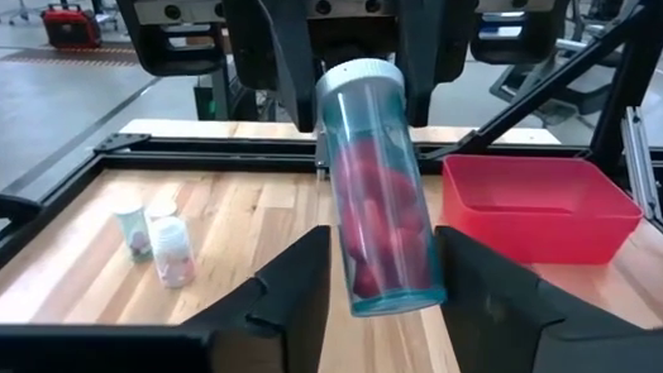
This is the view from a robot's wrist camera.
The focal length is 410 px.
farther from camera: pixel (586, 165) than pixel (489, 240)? Yes
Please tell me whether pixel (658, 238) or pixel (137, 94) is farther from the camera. pixel (137, 94)
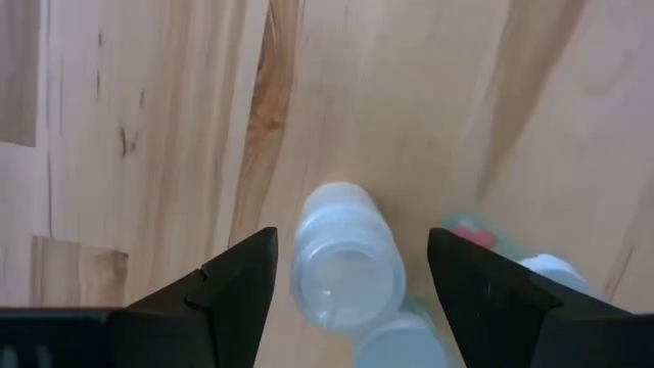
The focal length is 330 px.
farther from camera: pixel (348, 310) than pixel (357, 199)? No
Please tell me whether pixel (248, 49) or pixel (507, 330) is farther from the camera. pixel (248, 49)
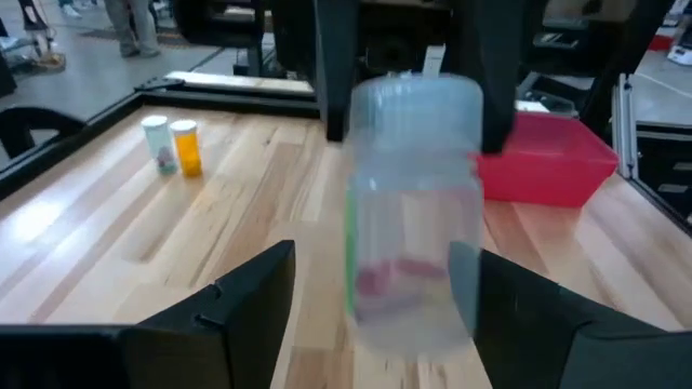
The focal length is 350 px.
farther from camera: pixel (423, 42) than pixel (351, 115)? Yes
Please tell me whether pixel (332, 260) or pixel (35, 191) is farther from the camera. pixel (35, 191)
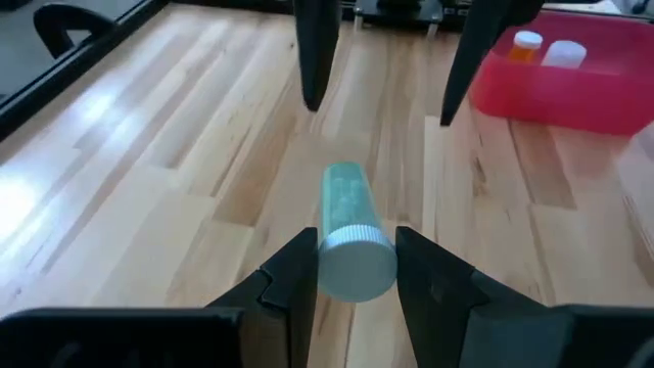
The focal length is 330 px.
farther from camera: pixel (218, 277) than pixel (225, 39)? No
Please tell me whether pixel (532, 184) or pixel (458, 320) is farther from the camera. pixel (532, 184)
